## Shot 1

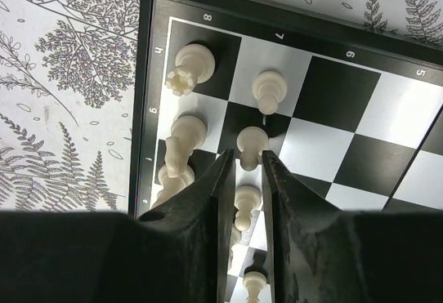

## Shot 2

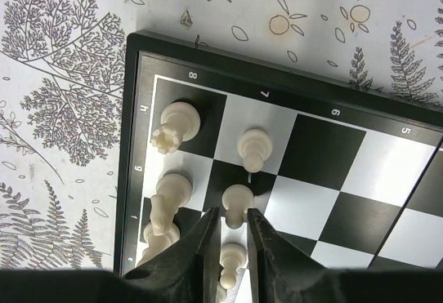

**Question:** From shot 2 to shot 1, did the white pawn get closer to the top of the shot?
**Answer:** yes

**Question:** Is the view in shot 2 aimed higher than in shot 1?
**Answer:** yes

